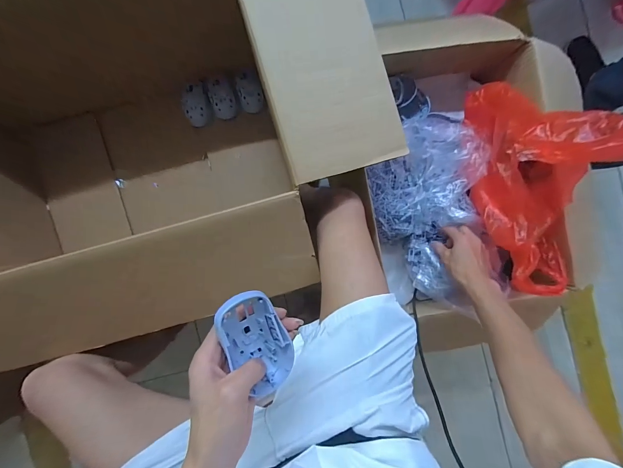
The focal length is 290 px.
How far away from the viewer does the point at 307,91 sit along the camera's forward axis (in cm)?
37.7

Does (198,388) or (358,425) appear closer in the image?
(198,388)

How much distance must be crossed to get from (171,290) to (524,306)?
750 mm

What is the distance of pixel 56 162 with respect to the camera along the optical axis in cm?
73.2

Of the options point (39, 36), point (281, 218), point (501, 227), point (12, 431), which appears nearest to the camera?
point (281, 218)

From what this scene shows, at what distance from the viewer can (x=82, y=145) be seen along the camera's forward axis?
79.2cm

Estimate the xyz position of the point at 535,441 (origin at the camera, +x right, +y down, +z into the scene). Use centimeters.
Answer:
(24.3, 22.4, 31.3)

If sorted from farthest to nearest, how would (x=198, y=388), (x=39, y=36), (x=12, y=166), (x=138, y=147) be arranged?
(x=138, y=147) → (x=39, y=36) → (x=12, y=166) → (x=198, y=388)

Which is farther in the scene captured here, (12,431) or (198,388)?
(12,431)

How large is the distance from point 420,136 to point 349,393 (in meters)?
0.515

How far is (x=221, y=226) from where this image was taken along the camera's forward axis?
403 mm

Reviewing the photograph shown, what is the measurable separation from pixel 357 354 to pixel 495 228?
1.153 ft

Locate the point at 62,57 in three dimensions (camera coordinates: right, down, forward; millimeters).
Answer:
(-638, -452, 739)

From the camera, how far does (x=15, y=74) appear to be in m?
0.666

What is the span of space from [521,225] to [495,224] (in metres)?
0.049

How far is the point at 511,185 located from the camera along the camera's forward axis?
0.488m

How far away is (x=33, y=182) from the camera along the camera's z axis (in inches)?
26.20

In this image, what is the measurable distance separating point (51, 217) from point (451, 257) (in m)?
0.901

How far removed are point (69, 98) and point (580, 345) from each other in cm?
173.3

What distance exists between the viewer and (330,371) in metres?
0.408

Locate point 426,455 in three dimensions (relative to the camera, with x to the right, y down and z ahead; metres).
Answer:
(0.153, 0.294, 0.384)

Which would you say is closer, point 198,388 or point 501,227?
point 198,388

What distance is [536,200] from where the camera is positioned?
57.6 cm
